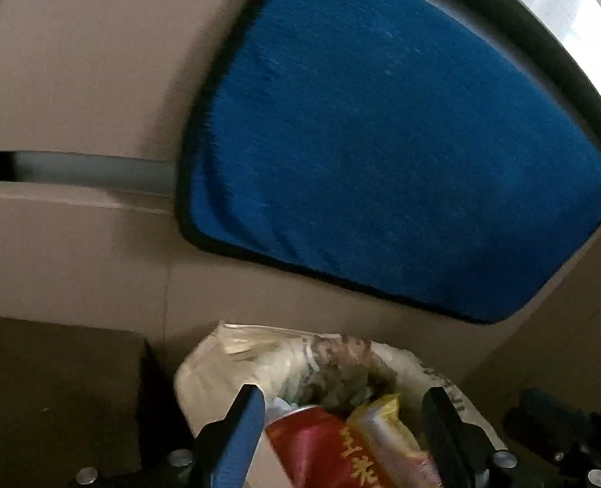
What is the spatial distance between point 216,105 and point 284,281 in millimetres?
133

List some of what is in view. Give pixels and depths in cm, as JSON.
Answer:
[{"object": "cream liner bag", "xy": [209, 366], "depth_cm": 19.4}]

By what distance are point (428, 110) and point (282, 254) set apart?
12.3 cm

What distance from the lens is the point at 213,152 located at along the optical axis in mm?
159

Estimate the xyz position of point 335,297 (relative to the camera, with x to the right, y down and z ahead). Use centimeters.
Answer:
(2.7, 4.1, 25.7)

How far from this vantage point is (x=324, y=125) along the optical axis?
165mm

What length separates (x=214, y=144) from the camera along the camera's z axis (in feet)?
0.516

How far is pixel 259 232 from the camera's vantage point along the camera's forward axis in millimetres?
196

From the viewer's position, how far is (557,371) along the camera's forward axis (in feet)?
0.982

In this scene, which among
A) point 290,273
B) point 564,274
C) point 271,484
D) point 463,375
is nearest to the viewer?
point 271,484

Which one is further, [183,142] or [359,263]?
[359,263]

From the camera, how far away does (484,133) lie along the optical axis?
7.15 inches

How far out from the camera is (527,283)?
0.287 meters

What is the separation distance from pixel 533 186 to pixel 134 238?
0.926ft

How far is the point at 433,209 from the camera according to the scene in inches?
8.33

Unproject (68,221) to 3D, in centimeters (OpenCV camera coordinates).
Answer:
(-14.3, -2.1, 17.2)

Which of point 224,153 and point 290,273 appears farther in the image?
point 290,273

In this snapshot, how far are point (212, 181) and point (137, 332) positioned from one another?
14.5cm
